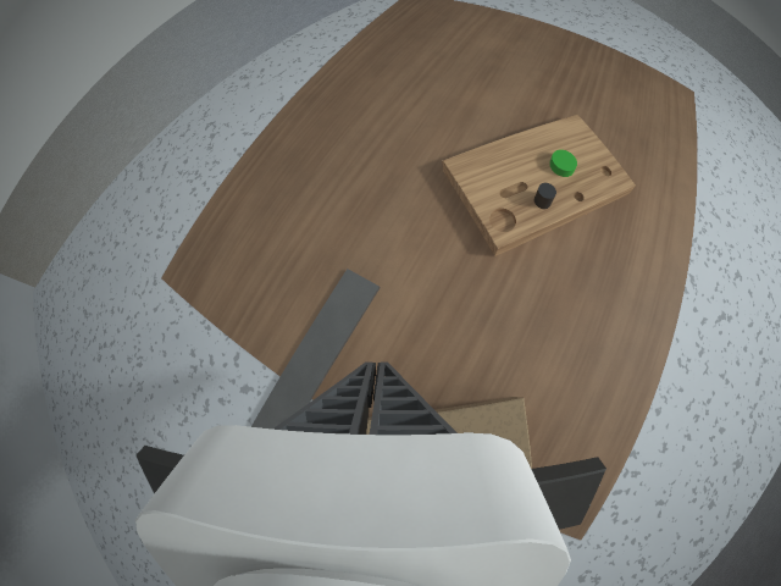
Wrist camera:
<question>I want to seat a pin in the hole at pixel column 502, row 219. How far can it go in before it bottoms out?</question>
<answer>0.005 m</answer>
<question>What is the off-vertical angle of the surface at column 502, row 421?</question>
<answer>90°</answer>
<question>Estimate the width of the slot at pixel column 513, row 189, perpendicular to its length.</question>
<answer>0.008 m</answer>
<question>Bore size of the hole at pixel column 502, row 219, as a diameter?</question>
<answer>0.020 m</answer>
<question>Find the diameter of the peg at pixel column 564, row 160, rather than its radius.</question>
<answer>0.022 m</answer>
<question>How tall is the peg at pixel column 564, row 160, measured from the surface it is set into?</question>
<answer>0.009 m</answer>
